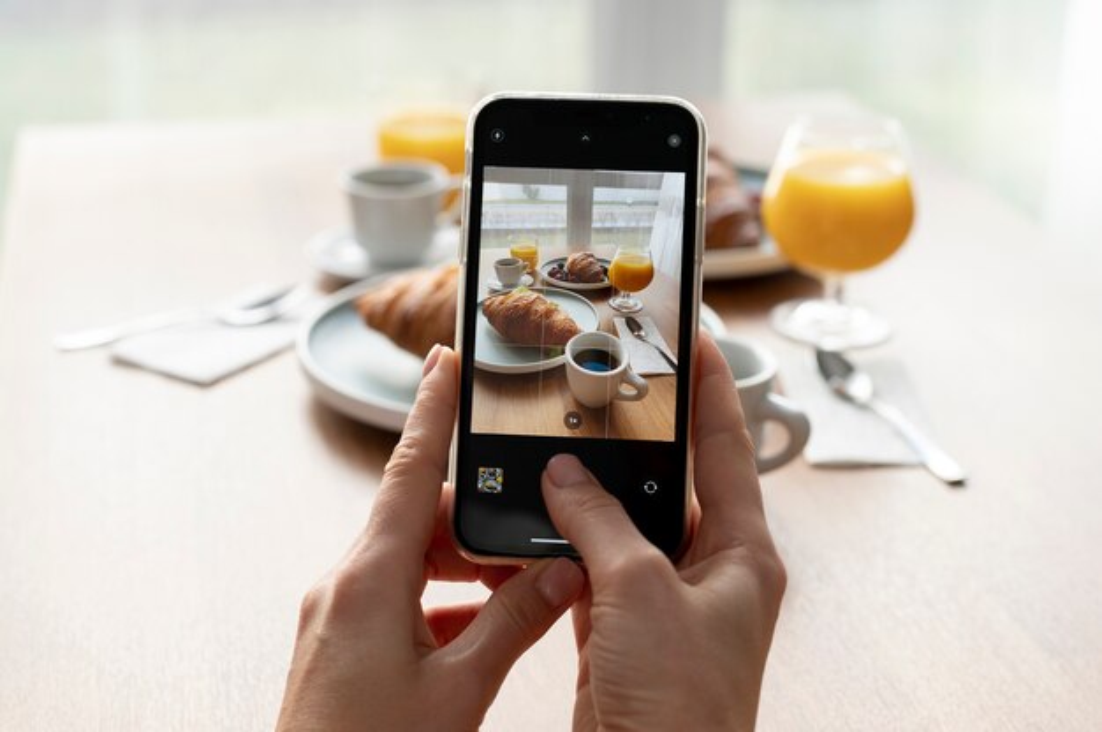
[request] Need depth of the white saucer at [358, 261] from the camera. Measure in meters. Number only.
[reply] 1.51
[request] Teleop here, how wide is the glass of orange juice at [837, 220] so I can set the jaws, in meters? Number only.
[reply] 0.10
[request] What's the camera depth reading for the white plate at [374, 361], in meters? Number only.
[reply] 1.32
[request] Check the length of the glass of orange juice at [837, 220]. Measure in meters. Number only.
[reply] 0.16
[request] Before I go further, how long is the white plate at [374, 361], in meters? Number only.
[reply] 0.27
